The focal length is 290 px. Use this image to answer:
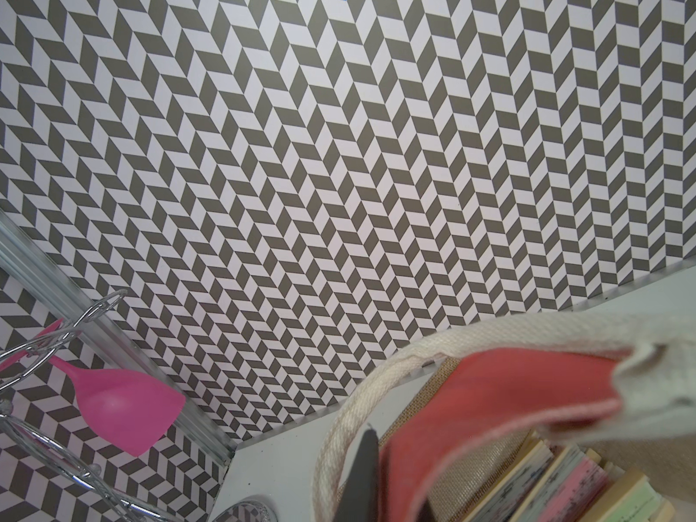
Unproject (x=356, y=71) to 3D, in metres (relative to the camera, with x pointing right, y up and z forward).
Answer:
(0.012, 0.201, 0.340)

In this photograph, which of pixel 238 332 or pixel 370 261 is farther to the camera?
pixel 238 332

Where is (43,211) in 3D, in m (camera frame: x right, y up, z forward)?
(-0.391, 0.058, 0.401)

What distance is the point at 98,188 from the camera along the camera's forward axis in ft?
1.277

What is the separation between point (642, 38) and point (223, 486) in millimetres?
834

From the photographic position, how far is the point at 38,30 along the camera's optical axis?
1.085 feet

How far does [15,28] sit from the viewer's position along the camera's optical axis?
1.085 feet

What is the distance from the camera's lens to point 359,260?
1.398 ft

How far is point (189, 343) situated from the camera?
479 millimetres

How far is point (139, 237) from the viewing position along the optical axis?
0.412 meters

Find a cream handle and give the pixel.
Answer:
[332,443]

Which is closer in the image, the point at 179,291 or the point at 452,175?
the point at 452,175

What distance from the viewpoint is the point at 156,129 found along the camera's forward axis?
0.364 meters

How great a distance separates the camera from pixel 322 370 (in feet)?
1.642

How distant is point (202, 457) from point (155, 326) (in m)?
0.256

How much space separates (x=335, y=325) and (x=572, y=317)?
405 millimetres

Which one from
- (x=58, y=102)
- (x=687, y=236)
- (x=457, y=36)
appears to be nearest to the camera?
(x=457, y=36)

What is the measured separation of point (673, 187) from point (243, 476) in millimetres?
780
